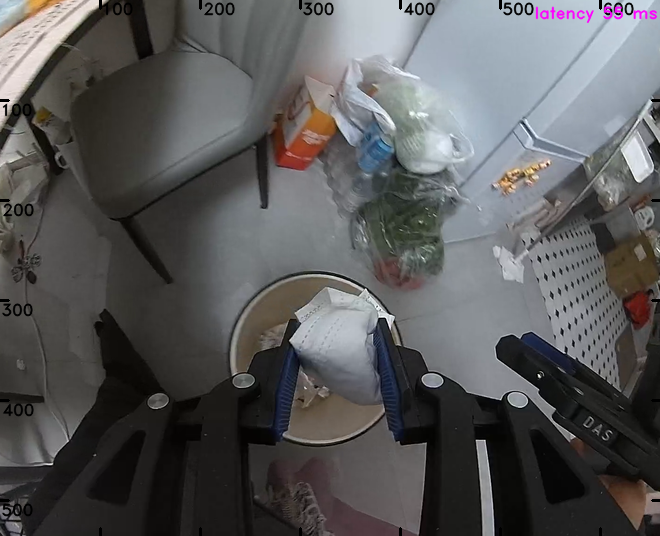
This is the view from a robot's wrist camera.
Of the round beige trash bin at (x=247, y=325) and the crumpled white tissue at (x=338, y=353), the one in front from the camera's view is the crumpled white tissue.
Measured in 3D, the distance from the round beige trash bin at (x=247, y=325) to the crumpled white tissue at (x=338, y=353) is 0.295 m.
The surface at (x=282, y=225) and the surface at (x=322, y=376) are 0.823 m apart.
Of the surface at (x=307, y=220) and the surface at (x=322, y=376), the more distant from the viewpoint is the surface at (x=307, y=220).
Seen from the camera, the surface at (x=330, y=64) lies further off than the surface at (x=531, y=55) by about 0.402 m.
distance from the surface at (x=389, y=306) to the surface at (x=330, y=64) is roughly 0.826 m
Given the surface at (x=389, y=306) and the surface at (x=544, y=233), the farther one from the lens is the surface at (x=544, y=233).
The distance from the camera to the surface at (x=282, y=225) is 0.897 m.
